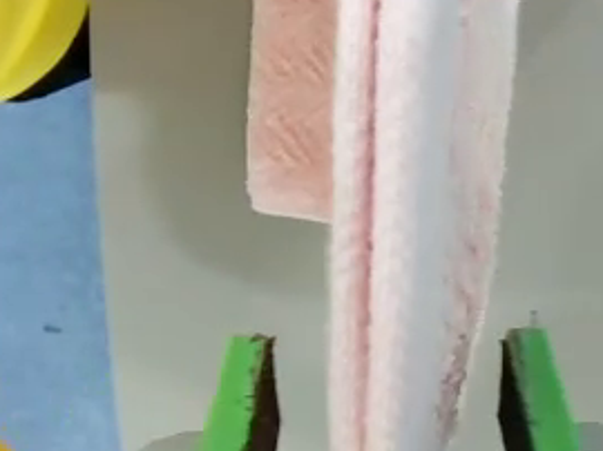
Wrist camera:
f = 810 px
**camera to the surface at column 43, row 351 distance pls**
Roughly 173.6 cm.

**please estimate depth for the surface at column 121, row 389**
The depth is 60.7 cm.

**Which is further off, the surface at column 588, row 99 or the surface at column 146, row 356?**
The surface at column 146, row 356 is farther.

